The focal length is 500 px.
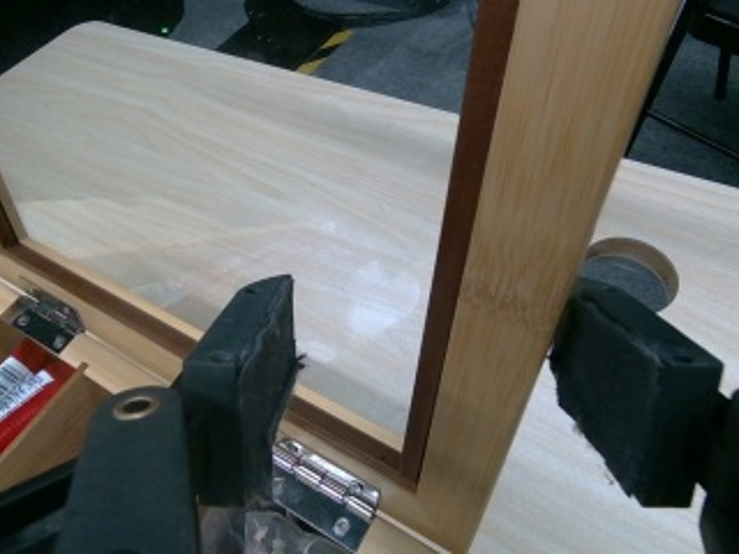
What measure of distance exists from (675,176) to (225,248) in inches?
10.89

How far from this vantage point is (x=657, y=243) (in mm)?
272

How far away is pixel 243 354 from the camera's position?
0.073 metres

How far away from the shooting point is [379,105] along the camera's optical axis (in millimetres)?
368

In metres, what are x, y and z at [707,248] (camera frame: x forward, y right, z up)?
(0.266, 0.183, 0.016)

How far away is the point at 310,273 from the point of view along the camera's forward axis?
291 mm

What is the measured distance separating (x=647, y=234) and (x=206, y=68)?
1.192ft

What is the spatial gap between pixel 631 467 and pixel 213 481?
61mm

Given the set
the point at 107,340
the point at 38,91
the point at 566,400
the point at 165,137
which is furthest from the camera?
the point at 38,91

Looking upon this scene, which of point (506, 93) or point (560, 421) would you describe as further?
point (560, 421)

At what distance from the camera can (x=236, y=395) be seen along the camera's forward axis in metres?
0.070

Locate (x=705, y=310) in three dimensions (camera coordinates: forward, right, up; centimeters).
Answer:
(24.7, 16.9, -1.7)

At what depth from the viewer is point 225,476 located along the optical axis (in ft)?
0.236

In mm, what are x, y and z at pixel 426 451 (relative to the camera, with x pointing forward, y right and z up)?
(123, 14, -43)

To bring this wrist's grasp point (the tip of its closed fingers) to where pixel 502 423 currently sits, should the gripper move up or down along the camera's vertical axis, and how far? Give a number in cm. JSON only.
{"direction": "down", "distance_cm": 2.4}

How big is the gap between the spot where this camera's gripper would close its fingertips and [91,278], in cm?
14.2

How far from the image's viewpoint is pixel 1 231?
0.203 metres

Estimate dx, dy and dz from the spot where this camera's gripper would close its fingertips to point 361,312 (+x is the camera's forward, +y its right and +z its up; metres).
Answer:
(0.160, -0.015, -0.013)

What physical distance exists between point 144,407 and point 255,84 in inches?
15.06

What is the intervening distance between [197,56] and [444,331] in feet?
1.399

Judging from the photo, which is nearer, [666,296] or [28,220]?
[666,296]

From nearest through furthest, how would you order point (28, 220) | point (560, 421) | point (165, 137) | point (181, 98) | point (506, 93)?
point (506, 93)
point (560, 421)
point (28, 220)
point (165, 137)
point (181, 98)

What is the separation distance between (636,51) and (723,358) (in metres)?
0.239

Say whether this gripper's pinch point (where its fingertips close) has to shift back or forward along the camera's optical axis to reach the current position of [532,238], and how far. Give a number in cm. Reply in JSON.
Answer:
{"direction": "back", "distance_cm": 4.1}

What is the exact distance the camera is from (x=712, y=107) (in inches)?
47.07

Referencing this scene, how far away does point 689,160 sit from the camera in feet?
3.619

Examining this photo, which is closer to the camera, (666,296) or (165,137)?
(666,296)
